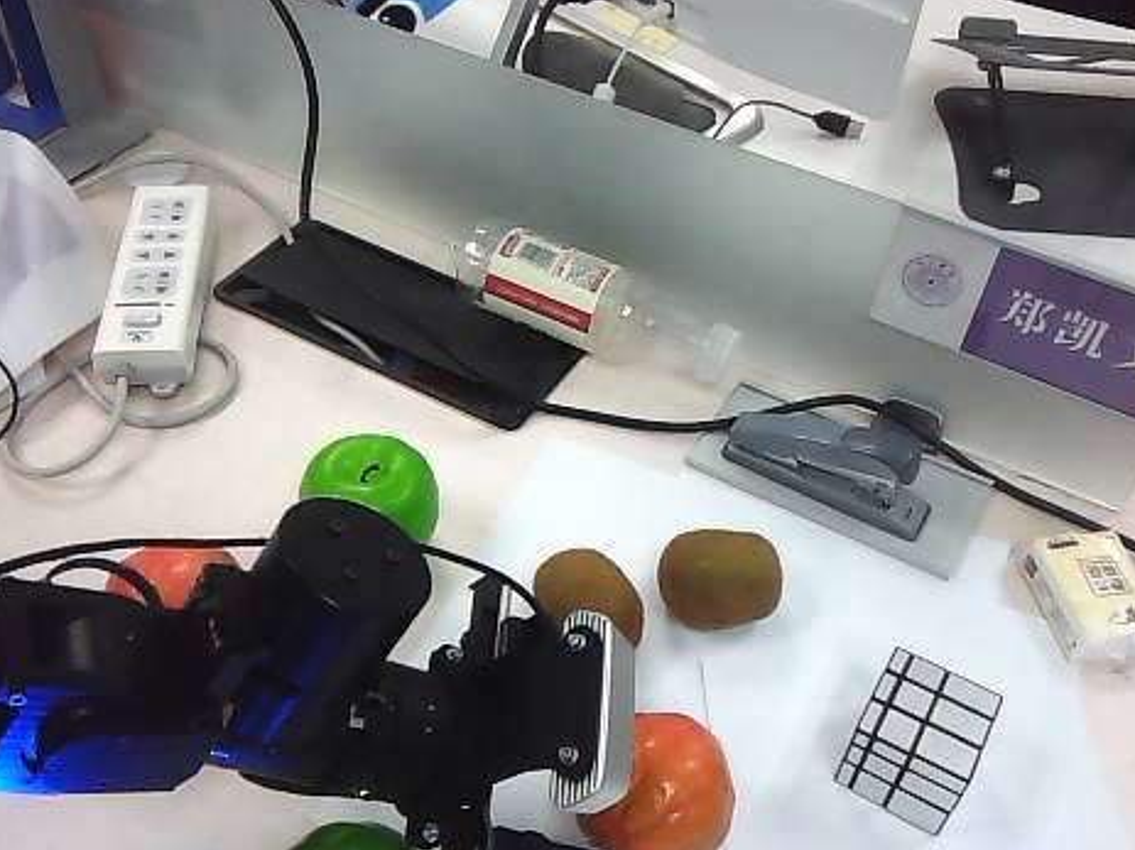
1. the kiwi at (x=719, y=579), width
6.9 centimetres
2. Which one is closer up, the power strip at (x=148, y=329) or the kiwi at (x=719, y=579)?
the kiwi
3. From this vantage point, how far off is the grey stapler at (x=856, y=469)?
68.9 centimetres
